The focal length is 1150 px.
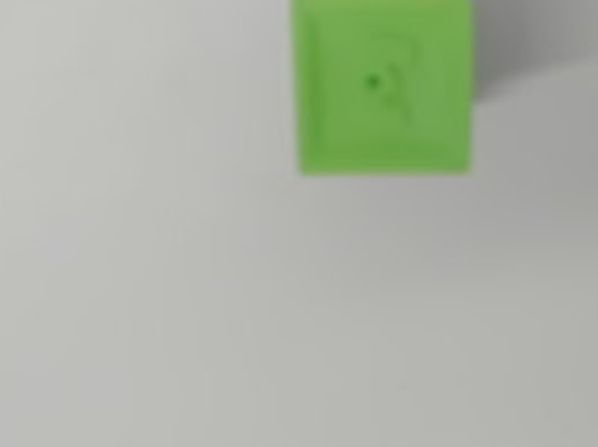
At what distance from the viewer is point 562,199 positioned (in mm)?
461

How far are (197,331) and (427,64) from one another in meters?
0.188

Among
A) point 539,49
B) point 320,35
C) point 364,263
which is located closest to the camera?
point 320,35

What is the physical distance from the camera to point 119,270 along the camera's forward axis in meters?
0.485

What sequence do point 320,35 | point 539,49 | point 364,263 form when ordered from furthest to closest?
point 364,263 → point 539,49 → point 320,35

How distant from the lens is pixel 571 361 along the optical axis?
480 mm

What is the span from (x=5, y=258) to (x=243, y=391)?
4.45 inches

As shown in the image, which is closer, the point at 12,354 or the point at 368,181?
the point at 368,181

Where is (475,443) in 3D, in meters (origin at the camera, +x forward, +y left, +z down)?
(0.494, -0.076, 0.095)

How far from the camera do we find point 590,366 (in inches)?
18.89

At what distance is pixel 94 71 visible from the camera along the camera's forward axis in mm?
463

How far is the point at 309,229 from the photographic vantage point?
47.3 centimetres

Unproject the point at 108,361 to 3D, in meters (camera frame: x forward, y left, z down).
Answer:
(0.497, 0.081, 0.059)

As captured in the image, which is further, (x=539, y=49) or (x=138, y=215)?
(x=138, y=215)

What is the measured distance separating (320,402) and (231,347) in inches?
1.77

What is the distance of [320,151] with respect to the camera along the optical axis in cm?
35.9

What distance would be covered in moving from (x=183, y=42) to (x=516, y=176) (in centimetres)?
14.2

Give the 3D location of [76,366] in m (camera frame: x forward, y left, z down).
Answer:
(0.499, 0.094, 0.061)

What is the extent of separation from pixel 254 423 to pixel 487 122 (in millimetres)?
164

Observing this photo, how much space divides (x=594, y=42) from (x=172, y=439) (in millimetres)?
244

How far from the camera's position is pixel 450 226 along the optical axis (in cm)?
46.8

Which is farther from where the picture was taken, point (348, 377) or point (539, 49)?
point (348, 377)

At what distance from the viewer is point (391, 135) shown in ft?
1.169
